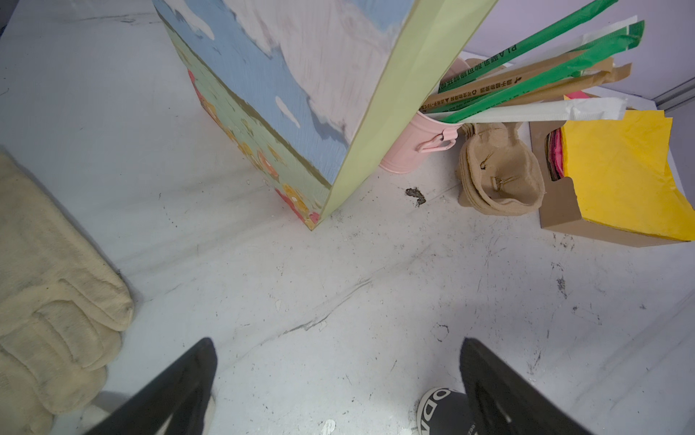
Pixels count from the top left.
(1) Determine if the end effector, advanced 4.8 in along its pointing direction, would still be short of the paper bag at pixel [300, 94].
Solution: No
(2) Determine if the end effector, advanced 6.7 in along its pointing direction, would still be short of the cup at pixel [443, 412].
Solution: No
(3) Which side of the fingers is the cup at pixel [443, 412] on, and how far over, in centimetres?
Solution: Right by 10.5 cm
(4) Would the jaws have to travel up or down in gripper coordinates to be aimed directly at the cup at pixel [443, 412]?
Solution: Down
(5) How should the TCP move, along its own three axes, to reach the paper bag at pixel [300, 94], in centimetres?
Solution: Left by 1.8 cm, up by 8.3 cm, forward by 7.1 cm
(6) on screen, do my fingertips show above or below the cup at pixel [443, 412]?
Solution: Above
